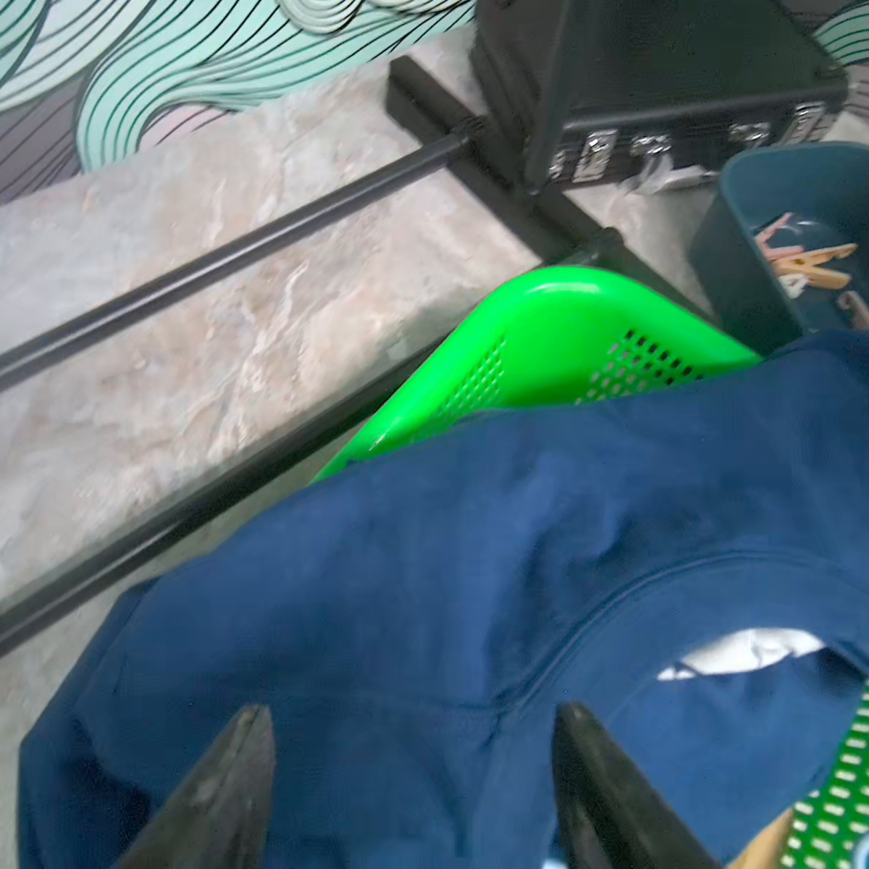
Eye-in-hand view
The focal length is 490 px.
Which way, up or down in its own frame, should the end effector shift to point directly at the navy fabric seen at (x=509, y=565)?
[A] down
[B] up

[A]

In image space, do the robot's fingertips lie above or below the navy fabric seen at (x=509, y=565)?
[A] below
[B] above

[A]

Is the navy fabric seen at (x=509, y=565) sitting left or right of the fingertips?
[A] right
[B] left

[A]

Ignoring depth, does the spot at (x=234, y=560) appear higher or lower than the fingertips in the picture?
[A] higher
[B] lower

[A]

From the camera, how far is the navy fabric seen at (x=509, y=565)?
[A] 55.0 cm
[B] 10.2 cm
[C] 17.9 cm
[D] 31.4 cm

[C]

